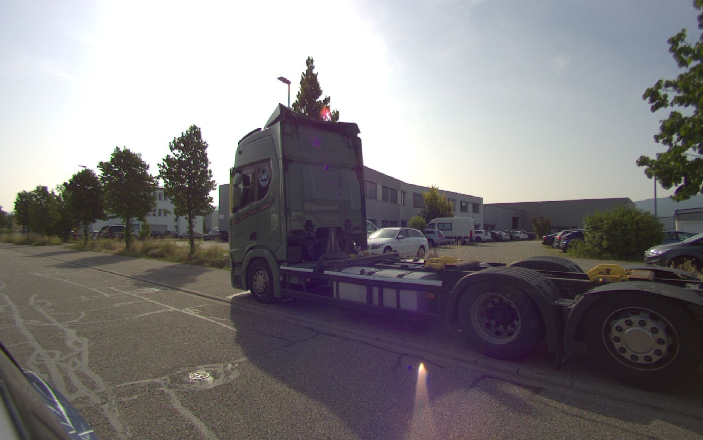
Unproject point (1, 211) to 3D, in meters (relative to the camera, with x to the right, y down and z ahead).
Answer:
(-60.78, -1.32, 64.41)

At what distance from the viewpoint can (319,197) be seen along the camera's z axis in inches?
296

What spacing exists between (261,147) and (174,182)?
967 cm

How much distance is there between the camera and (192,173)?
16.2 meters

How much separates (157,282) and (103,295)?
2.08 metres

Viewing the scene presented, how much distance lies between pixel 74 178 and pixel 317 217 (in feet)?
87.6

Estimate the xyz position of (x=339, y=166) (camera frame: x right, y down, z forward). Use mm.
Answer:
(-144, -1134, 8183)

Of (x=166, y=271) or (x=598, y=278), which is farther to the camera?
(x=166, y=271)

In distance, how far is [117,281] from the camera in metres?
11.1

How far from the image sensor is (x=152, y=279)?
11.2 metres

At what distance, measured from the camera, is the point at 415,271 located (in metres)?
5.87

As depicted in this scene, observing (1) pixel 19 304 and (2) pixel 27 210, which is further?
(2) pixel 27 210

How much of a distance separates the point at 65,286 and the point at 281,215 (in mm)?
7100

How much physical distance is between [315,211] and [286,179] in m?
0.94

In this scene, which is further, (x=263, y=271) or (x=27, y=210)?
(x=27, y=210)

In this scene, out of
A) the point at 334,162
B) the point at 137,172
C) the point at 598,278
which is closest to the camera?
the point at 598,278

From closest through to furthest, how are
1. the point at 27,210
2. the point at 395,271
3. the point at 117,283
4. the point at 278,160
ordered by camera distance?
the point at 395,271 → the point at 278,160 → the point at 117,283 → the point at 27,210

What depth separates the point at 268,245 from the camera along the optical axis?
7166 millimetres

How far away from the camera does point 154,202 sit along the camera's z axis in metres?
22.2

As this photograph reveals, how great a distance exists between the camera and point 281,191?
687cm

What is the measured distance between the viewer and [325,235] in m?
8.58

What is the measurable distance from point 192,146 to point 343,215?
11.0 meters

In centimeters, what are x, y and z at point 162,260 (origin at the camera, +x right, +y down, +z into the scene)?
(-871, 193, 1732)
